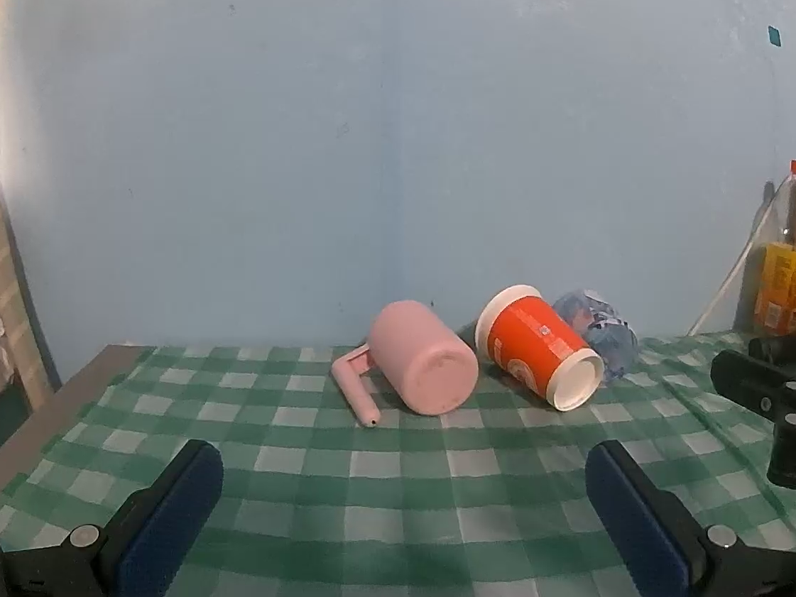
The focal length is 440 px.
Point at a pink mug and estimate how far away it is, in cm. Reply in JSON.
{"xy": [429, 367], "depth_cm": 34.6}
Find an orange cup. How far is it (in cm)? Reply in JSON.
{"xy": [520, 331], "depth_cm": 38.8}
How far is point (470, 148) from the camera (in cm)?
43.5
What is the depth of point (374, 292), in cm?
48.5
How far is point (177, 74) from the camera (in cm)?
38.0
